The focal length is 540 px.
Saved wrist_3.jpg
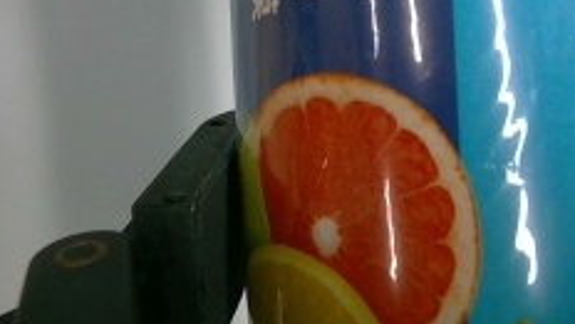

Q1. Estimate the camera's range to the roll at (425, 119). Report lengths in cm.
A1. 6.7

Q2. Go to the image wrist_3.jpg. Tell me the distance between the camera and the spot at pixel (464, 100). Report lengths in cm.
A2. 6.6

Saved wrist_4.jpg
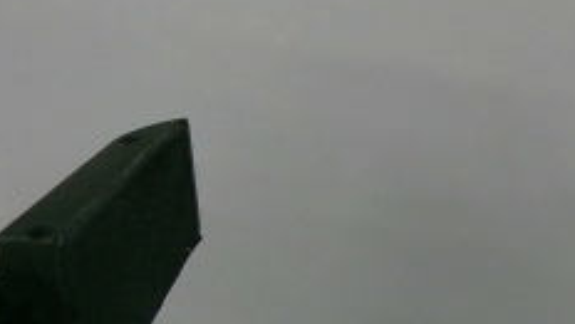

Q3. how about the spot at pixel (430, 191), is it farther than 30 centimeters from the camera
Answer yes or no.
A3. No

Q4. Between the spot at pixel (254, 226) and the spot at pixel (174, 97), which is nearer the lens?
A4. spot at pixel (254, 226)

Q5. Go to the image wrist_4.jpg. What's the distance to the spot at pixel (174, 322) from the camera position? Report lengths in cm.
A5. 15.1

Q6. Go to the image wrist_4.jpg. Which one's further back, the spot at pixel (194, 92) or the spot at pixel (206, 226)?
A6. spot at pixel (194, 92)

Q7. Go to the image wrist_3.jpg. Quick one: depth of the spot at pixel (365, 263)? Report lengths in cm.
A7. 7.0

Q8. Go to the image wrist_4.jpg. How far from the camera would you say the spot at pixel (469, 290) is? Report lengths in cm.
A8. 15.0

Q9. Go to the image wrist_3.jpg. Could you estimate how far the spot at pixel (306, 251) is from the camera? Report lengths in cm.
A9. 7.5

